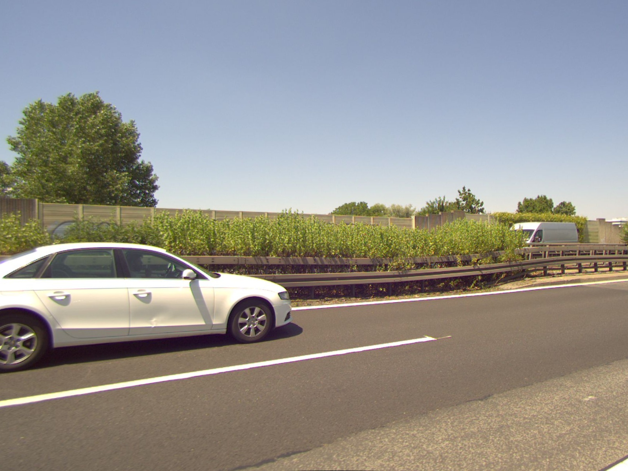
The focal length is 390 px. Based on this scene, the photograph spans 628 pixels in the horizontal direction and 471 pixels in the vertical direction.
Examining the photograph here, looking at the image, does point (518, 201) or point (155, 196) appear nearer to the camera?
point (155, 196)

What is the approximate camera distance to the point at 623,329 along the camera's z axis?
6444 mm

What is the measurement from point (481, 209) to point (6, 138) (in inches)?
2042

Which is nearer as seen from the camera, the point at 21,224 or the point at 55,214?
the point at 21,224

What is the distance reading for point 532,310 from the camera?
321 inches

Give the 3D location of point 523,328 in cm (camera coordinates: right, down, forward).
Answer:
(365, 155, 648)

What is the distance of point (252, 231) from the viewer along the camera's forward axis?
990cm

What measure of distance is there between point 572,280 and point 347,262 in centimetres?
903

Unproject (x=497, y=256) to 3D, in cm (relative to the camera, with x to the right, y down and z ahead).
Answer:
(668, 72, 1361)

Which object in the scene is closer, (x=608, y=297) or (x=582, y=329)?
(x=582, y=329)

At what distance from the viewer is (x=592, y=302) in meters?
9.41

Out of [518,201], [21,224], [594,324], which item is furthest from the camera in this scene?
[518,201]

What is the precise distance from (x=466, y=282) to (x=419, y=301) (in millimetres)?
4722

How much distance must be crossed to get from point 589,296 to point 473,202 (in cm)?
4491

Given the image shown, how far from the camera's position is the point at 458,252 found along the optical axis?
42.3 feet

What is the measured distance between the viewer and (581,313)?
792 centimetres

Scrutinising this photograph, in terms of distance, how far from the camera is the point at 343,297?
1044cm

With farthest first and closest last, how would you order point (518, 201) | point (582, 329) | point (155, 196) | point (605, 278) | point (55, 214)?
point (518, 201), point (155, 196), point (55, 214), point (605, 278), point (582, 329)

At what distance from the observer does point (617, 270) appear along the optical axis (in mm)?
16561

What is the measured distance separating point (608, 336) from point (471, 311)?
104 inches

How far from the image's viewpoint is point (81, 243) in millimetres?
8503

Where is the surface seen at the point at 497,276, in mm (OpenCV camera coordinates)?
(6792, 1441, 13840)

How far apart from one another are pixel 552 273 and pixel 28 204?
27848mm
